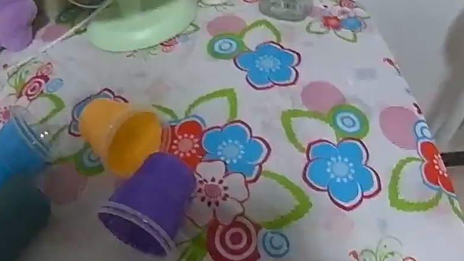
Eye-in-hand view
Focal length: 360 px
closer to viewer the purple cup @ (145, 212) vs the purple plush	The purple cup
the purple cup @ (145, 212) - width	0.059 metres
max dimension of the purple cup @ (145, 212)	0.092 metres
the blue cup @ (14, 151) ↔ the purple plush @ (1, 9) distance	0.311 metres
